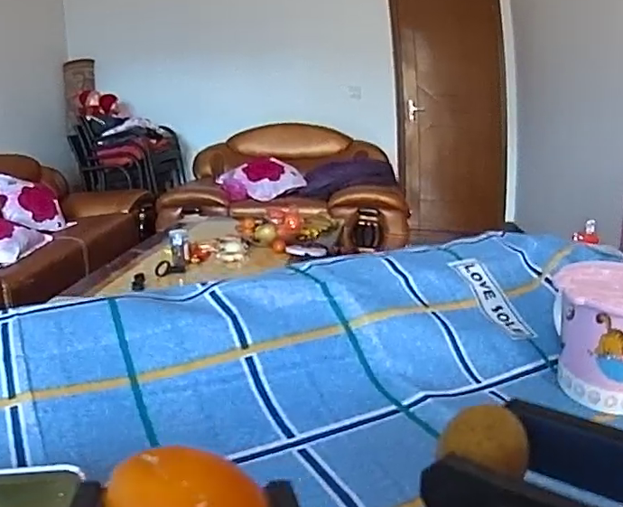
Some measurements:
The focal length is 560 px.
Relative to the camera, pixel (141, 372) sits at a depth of 1.1 ft.
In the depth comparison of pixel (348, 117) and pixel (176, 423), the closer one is pixel (176, 423).
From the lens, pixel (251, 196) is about 11.0 ft away.
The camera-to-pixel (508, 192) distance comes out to 13.9 ft.
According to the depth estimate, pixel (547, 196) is 12.1 ft from the camera.
